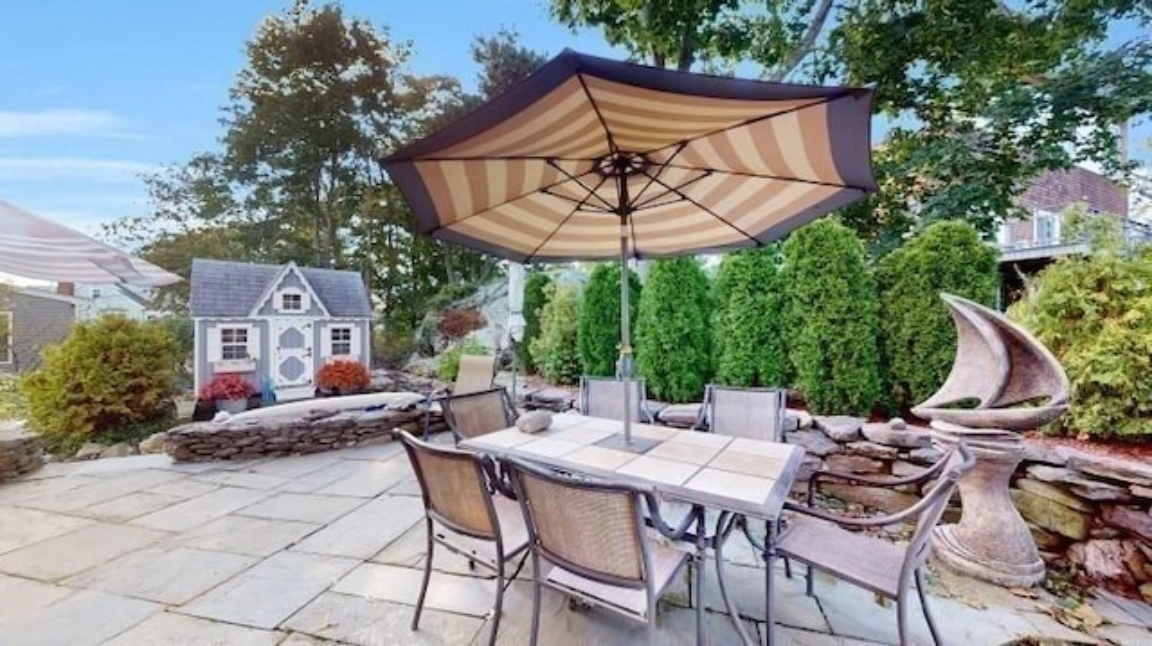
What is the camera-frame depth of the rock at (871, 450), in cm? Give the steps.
Opposite edges: (845, 444), (898, 456)
Real size parallel to the image plane ≈ 41.5 cm
Size in pixels = √((898 - 845)² + (456 - 444)²) = 54 px
Focal length ≈ 480 px
Distance from the camera = focal length × real size / size in pixels = 480 × 41.5 / 54 = 368.9 cm
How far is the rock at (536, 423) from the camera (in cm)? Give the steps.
Opposite edges: (515, 425), (553, 418)
Real size parallel to the image plane ≈ 23.8 cm
Size in pixels = √((553 - 515)² + (425 - 418)²) = 39 px
Distance from the camera = focal length × real size / size in pixels = 480 × 23.8 / 39 = 292.9 cm
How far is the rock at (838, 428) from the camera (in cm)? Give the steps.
Opposite edges: (813, 423), (863, 423)
Real size parallel to the image plane ≈ 39.2 cm
Size in pixels = 863 - 813 = 50 px
Distance from the camera = focal length × real size / size in pixels = 480 × 39.2 / 50 = 376.3 cm
